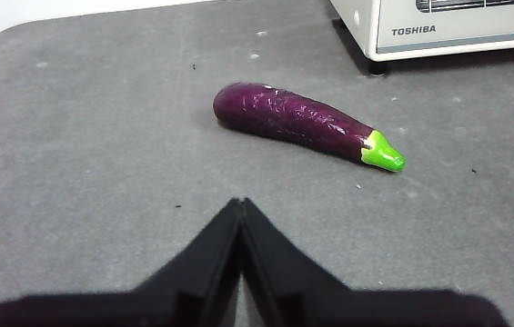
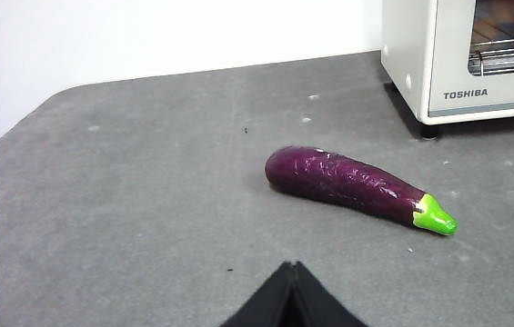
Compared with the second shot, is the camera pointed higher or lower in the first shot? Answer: lower
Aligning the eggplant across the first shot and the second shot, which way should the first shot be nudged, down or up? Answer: down
